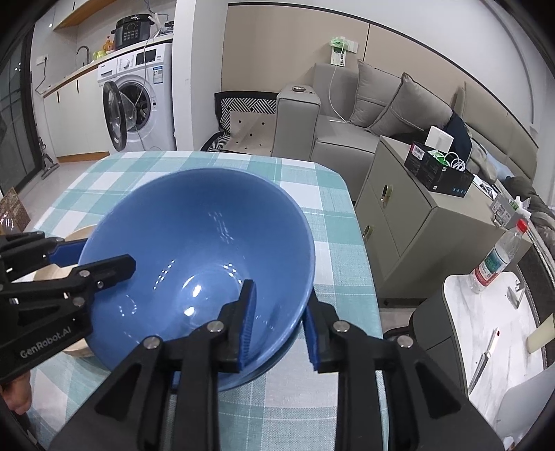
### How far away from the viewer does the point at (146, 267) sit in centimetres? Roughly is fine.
I'd say 16 centimetres.

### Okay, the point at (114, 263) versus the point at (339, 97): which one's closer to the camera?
That's the point at (114, 263).

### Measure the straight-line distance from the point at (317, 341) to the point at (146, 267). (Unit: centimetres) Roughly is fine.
roughly 16 centimetres

